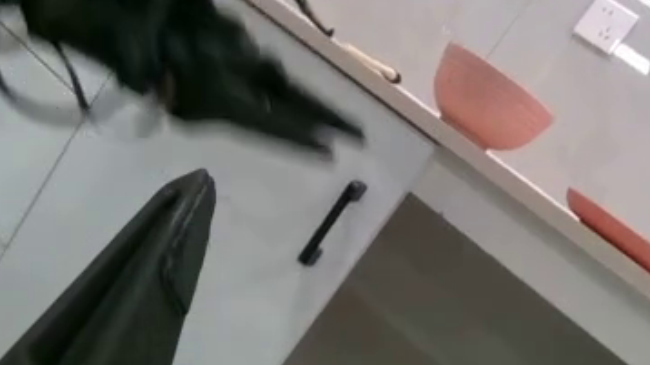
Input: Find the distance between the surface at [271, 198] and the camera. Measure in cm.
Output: Close to 64.2cm.
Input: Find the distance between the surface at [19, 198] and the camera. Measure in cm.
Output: It's roughly 82.4cm from the lens.
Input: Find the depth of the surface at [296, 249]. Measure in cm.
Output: The camera is 62.4cm from the surface at [296, 249].
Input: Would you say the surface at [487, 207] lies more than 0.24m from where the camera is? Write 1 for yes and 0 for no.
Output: 1
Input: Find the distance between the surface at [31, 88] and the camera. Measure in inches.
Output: About 32.5in.
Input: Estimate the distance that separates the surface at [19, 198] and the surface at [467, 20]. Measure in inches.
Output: About 32.6in, straight-line.
